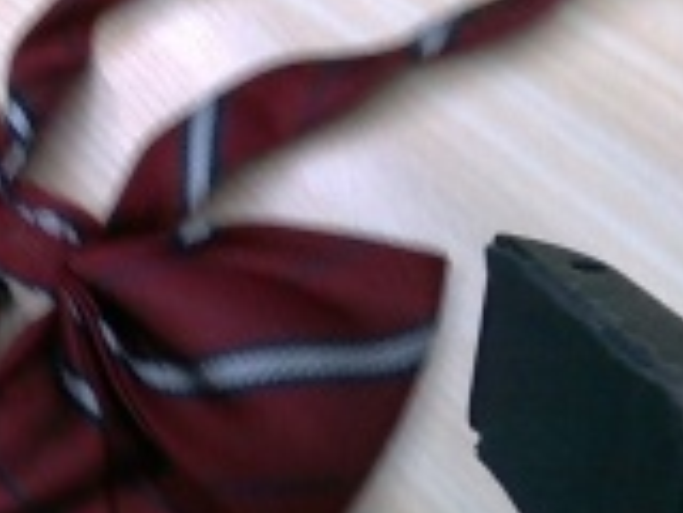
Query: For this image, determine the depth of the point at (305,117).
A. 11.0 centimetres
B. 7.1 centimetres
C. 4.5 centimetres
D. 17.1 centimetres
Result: D
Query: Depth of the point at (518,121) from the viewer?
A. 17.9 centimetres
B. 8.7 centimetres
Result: A
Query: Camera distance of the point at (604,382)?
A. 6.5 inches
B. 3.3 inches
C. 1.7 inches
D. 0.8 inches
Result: B
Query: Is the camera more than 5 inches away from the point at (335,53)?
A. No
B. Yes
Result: B
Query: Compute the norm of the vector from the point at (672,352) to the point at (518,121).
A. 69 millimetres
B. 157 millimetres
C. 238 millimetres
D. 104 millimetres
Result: D
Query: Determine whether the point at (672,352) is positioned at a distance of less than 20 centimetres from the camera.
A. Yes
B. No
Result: A
